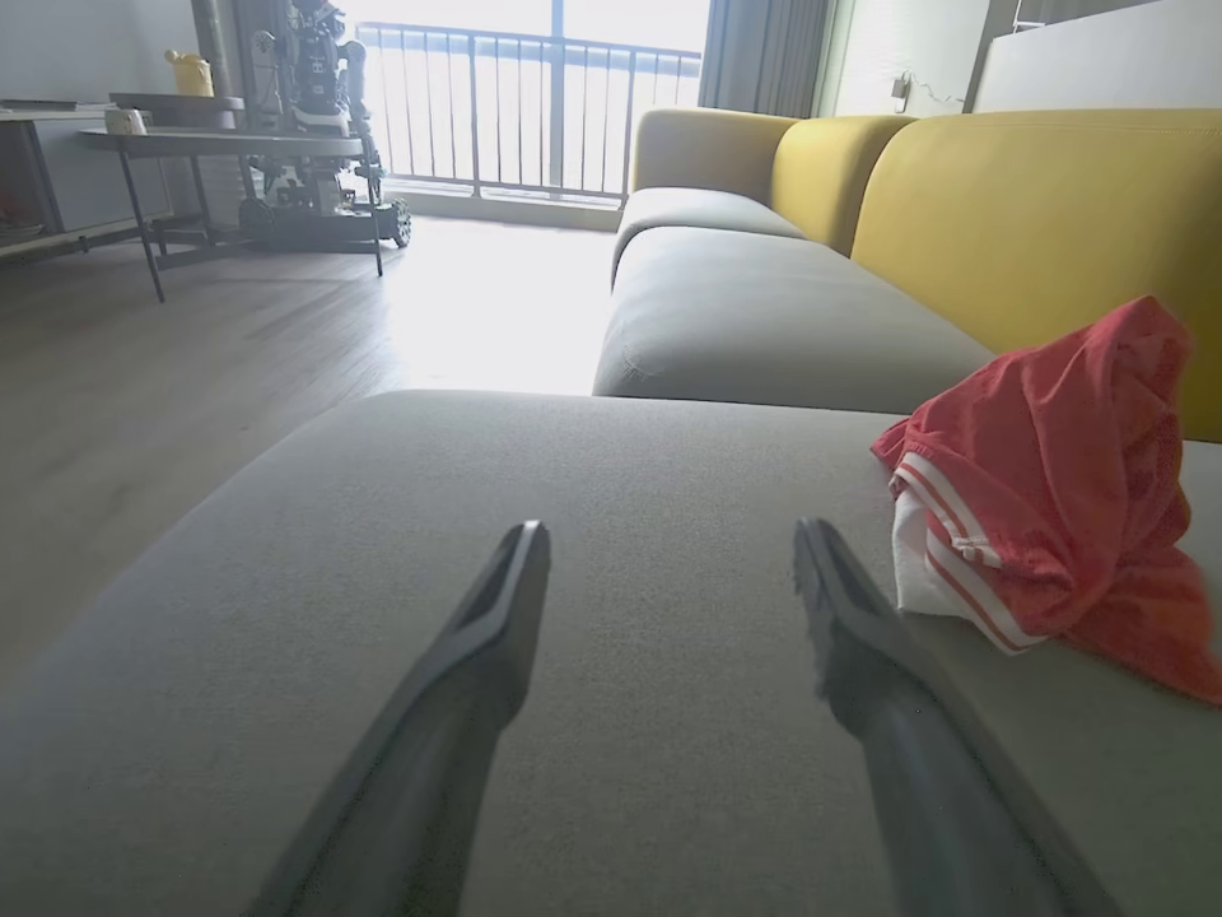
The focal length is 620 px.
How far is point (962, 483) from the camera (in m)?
0.310
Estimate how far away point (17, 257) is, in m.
2.154
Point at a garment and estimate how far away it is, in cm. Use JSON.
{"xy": [1031, 460], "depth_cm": 29.5}
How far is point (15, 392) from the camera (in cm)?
127.6
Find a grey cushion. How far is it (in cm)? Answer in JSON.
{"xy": [754, 322], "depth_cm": 83.1}
